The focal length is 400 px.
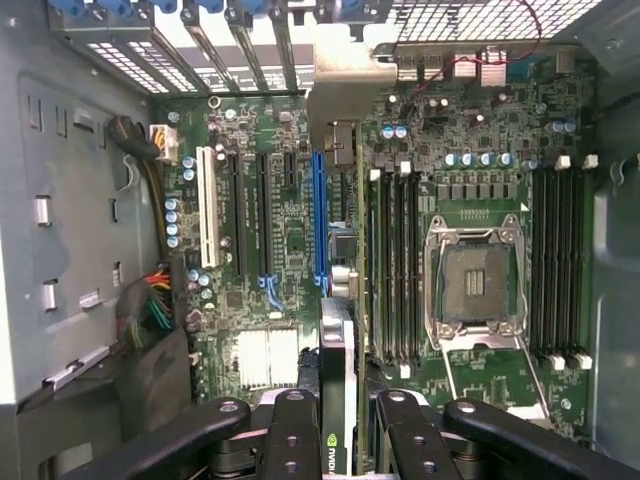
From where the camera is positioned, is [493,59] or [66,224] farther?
[493,59]

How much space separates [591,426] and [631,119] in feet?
0.76

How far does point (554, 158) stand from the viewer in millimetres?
280

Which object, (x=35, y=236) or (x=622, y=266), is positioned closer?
(x=35, y=236)

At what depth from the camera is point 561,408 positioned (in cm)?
30.8

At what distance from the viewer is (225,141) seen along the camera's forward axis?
28.9 centimetres

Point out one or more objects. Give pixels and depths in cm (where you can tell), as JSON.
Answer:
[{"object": "bare processor socket", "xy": [479, 285], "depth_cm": 29.9}, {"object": "gpu", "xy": [339, 361], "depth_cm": 13.0}, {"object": "silvery end bracket", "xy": [345, 84]}]

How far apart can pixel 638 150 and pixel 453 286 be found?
0.487ft

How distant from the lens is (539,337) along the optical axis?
0.981 feet

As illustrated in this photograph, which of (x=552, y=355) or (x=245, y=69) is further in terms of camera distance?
(x=552, y=355)

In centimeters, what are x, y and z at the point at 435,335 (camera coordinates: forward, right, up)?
(29.9, 8.8, -6.9)

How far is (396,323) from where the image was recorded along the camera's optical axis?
299 mm

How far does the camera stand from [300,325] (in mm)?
300

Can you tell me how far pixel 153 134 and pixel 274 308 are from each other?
150mm

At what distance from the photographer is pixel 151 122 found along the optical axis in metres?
0.29

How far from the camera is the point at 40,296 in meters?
0.17

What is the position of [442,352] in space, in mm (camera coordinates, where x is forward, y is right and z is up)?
(301, 95, -83)

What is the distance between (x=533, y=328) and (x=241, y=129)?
26.5cm
